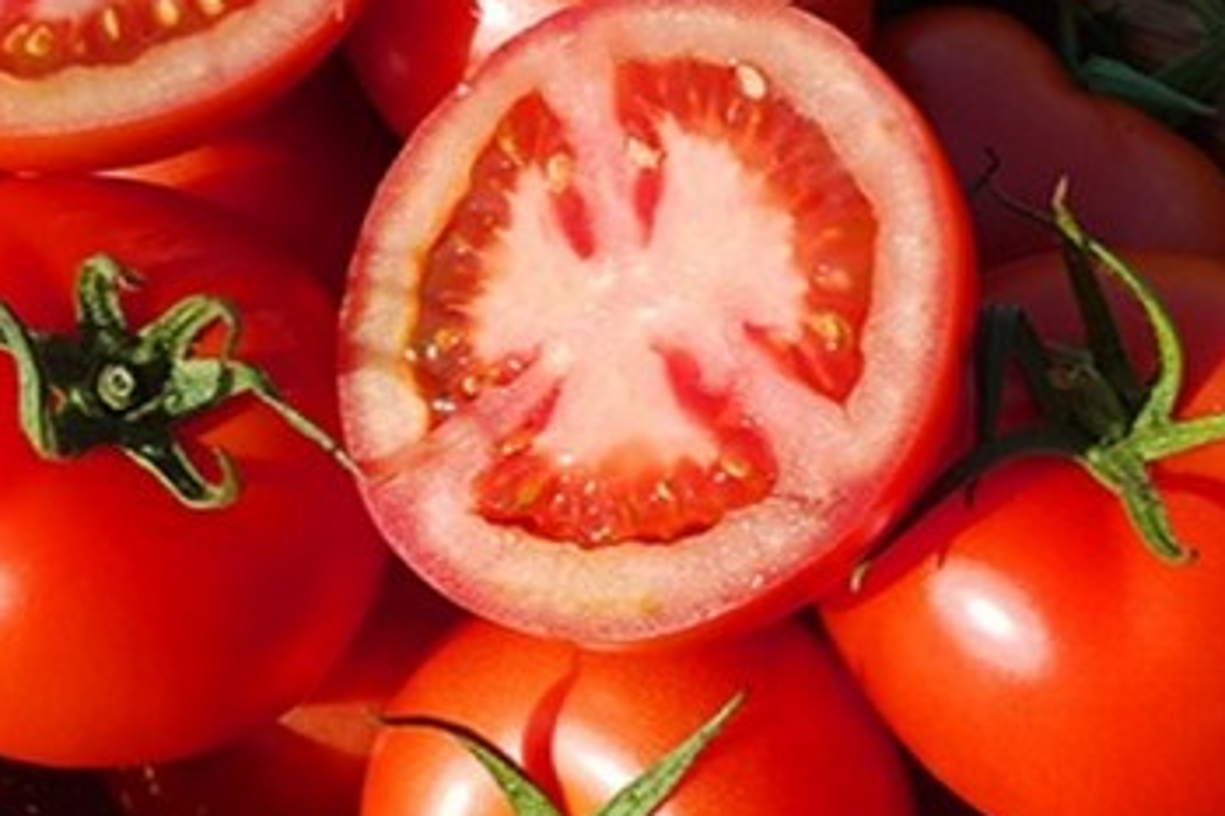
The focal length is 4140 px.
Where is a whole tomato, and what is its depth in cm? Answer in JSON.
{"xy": [75, 471], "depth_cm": 45.6}
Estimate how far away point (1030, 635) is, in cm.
44.2
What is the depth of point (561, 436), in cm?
45.9
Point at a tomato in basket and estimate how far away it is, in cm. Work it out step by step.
Position in the image: (656, 316)
Edges: (460, 604), (845, 36)
Apparent span = sqrt((845 - 460)^2 + (604 - 36)^2) = 686 px
Actual span: about 7.6 cm
Distance = focal length * actual span / apparent span = 4140 * 7.6 / 686 = 45.9 cm
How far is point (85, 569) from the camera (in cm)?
45.6
